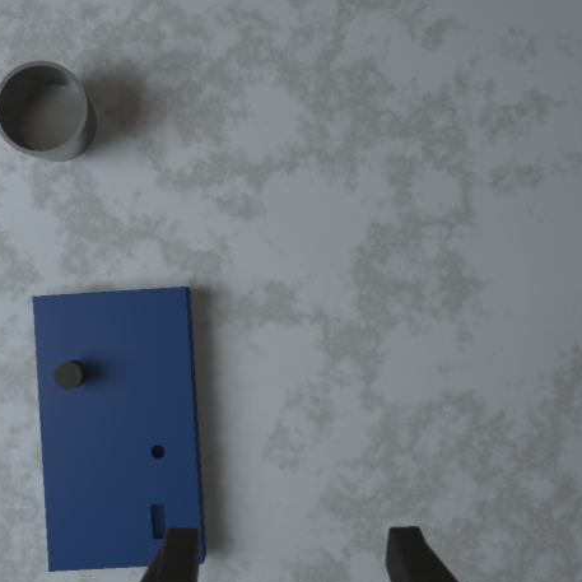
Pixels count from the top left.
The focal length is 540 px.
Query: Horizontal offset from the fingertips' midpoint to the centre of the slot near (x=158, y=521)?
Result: Approx. 7 centimetres
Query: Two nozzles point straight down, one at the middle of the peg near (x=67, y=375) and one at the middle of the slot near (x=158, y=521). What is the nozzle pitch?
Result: Approx. 8 centimetres
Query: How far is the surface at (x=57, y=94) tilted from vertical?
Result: Approx. 90°
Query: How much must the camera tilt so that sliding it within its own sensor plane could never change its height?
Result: Approx. 2°
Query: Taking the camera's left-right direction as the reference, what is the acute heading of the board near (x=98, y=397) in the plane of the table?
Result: Approx. 86°
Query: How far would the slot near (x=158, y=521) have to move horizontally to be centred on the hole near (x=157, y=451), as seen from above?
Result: Approx. 3 centimetres
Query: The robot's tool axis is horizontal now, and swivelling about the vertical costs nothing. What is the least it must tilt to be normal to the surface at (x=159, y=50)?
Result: Approx. 90°
